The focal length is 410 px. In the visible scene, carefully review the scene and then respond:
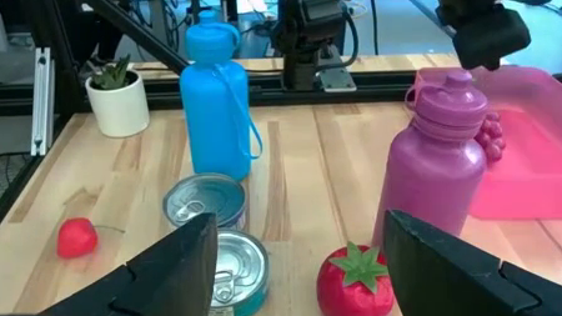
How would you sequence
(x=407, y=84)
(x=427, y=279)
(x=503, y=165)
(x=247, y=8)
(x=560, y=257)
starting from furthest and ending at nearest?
1. (x=247, y=8)
2. (x=407, y=84)
3. (x=503, y=165)
4. (x=560, y=257)
5. (x=427, y=279)

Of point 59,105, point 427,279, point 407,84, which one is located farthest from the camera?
point 407,84

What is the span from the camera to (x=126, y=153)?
542mm

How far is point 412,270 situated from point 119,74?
1.775ft

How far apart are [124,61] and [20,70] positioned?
259.1 cm

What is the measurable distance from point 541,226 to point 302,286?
0.269 meters

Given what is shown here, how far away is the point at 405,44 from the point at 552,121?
9.337 feet

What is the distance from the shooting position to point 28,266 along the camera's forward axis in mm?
387

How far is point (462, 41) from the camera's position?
400 mm

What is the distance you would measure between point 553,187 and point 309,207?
24.7cm

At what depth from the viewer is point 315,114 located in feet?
2.057

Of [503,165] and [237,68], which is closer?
[237,68]

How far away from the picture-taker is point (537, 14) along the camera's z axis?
371.7 centimetres

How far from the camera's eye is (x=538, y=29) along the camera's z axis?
3418 mm

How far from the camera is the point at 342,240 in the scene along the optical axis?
1.376 feet

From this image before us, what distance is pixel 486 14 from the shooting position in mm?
413

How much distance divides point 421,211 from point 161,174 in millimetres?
321

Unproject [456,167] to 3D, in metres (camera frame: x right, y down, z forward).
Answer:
(0.126, 0.007, 0.295)

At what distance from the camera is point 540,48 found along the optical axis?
309.0cm

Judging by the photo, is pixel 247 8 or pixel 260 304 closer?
pixel 260 304

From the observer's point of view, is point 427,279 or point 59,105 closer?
point 427,279

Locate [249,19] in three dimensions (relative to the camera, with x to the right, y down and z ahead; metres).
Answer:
(-0.235, -1.009, 2.969)

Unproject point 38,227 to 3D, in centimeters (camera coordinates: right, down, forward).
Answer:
(-26.3, 7.6, 42.9)
